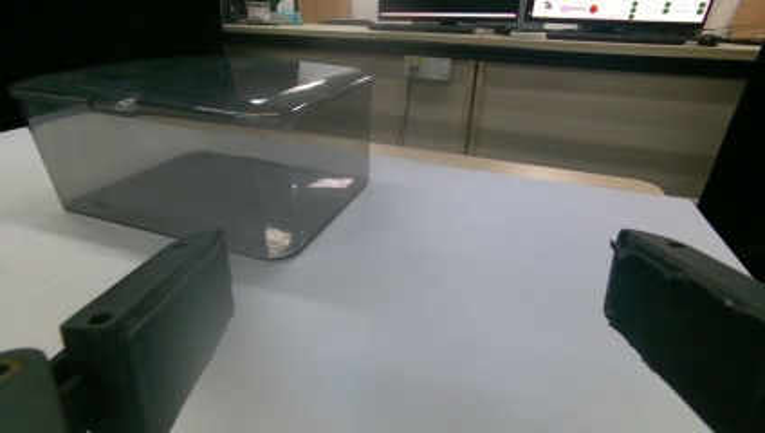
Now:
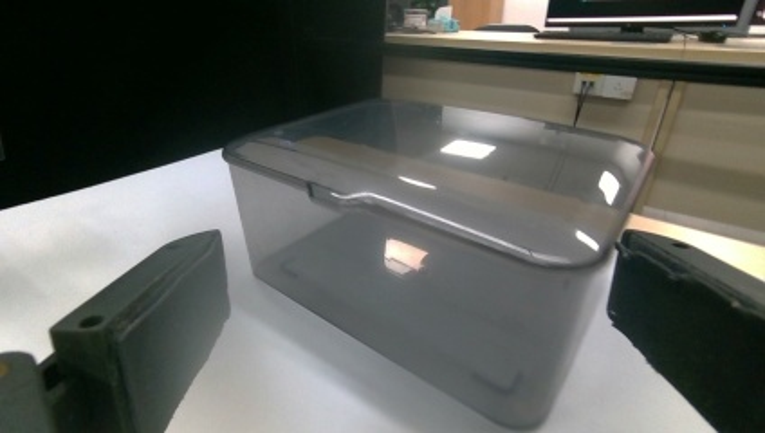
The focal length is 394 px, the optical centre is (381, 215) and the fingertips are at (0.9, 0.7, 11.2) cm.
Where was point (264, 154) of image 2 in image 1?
[49, 85]
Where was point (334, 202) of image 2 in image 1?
[112, 109]
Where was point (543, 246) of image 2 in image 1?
[263, 109]
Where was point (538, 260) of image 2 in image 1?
[254, 117]
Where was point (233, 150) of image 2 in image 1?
[17, 85]
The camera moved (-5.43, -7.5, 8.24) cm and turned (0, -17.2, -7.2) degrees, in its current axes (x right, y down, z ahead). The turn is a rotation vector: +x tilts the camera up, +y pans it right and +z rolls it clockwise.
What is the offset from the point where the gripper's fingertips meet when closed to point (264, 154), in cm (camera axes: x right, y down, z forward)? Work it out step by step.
Match in image 1: (49, 85)
Lens distortion: small
Without the rotation = (49, 85) rotated by (0, 17.2, 7.2) degrees = (229, 79)
Shift in y = 79 − 154 = -75 px
Pixels from centre = 79 − 215 = -136 px
Depth = (focal length × move down − pixels from centre × move ahead) ÷ shift = (394 × (-7.5) − (-136) × 8.24) ÷ (-75) = (-2955 − (-1120.64)) ÷ (-75) = -1834.36 ÷ (-75) = 24.5 cm
Right of the camera = (x − centre x) × depth ÷ focal length = (264 − 381) × 24.5 ÷ 394 = -7.3 cm
Down from the camera = (y − centre y) × depth ÷ focal length = (154 − 215) × 24.5 ÷ 394 = -3.8 cm
Offset = (right, down, depth) − fingertips = (-7.3, -3.8, 24.5) − (0.9, 0.7, 11.2) = (-8.2, -4.5, 13.3) cm
Between the fingers? no
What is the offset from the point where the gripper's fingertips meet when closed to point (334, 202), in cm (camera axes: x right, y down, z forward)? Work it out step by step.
Match in image 1: (112, 109)
Lens distortion: small
Without the rotation = (112, 109) rotated by (0, 17.2, 7.2) degrees = (272, 101)
Shift in y = 101 − 202 = -101 px
Pixels from centre = 101 − 215 = -114 px
Depth = (focal length × move down − pixels from centre × move ahead) ÷ shift = (394 × (-7.5) − (-114) × 8.24) ÷ (-101) = (-2955 − (-939.36)) ÷ (-101) = -2015.64 ÷ (-101) = 20.0 cm
Right of the camera = (x − centre x) × depth ÷ focal length = (334 − 381) × 20.0 ÷ 394 = -2.4 cm
Down from the camera = (y − centre y) × depth ÷ focal length = (202 − 215) × 20.0 ÷ 394 = -0.7 cm
Offset = (right, down, depth) − fingertips = (-2.4, -0.7, 20.0) − (0.9, 0.7, 11.2) = (-3.3, -1.4, 8.8) cm
Between the fingers? no
